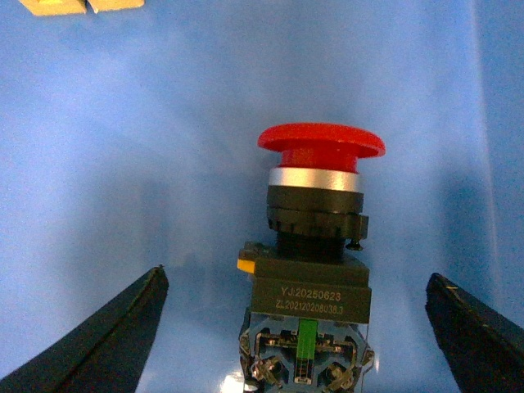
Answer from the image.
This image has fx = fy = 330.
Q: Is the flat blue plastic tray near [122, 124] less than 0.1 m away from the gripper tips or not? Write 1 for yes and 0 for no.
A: 1
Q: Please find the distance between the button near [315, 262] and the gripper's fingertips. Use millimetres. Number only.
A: 17
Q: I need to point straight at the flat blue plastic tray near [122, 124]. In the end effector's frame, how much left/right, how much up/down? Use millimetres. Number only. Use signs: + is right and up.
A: (-62, 33)
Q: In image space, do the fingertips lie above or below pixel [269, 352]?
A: above
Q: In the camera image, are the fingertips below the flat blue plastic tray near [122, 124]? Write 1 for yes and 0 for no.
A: 1
